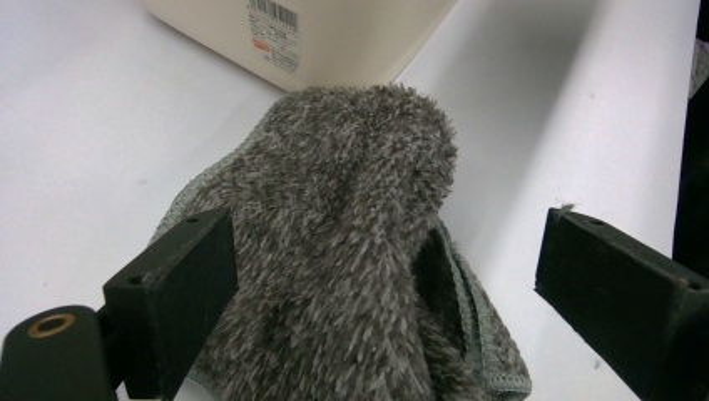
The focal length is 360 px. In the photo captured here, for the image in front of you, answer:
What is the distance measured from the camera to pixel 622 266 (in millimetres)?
71

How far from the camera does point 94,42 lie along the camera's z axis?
0.702ft

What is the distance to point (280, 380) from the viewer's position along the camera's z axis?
105mm

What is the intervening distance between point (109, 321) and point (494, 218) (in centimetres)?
17.5

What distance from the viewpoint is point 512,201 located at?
199mm

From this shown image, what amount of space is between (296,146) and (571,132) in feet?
0.579

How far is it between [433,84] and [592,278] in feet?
0.583

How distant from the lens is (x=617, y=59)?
0.263 metres

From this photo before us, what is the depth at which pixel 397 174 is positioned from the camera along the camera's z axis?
0.117 meters

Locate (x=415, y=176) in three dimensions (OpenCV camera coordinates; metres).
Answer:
(0.022, -0.009, 0.132)

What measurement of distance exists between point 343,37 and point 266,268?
0.330 feet

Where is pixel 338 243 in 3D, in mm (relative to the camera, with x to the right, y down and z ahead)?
(-5, 13, 108)

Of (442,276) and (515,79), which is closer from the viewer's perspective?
(442,276)

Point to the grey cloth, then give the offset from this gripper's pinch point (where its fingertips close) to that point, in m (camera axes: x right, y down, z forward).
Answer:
[343, 243], offset (-0.013, 0.005, -0.007)

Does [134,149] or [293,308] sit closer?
[293,308]

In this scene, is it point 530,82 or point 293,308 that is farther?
point 530,82

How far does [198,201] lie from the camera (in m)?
0.138

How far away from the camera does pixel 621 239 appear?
2.92 inches
